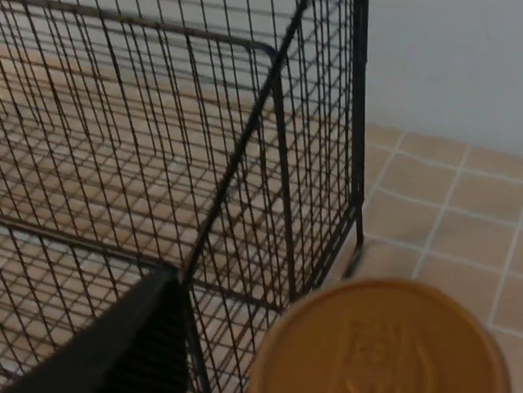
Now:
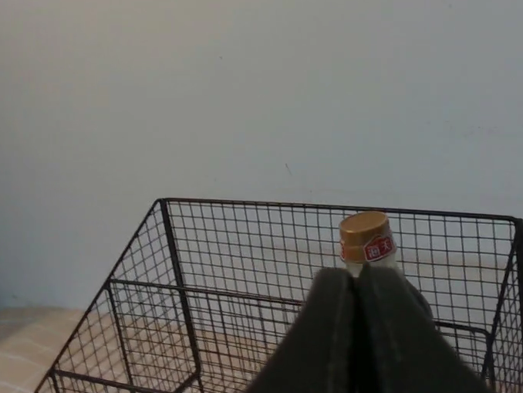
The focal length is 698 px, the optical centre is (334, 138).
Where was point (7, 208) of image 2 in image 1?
out of view
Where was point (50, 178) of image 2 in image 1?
out of view
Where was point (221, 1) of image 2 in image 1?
out of view
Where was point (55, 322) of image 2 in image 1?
out of view
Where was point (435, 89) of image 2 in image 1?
out of view
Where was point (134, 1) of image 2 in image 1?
out of view
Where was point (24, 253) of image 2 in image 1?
out of view
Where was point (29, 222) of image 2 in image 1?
out of view
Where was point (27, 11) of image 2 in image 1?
out of view
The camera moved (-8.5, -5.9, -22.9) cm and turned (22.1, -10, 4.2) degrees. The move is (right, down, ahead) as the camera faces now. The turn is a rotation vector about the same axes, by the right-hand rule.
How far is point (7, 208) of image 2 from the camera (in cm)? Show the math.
Match in image 1: out of view, so can't triangulate
Depth ≈ 108.4 cm
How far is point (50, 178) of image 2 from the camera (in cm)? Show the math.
Match in image 1: out of view, so can't triangulate
Depth ≈ 100.8 cm
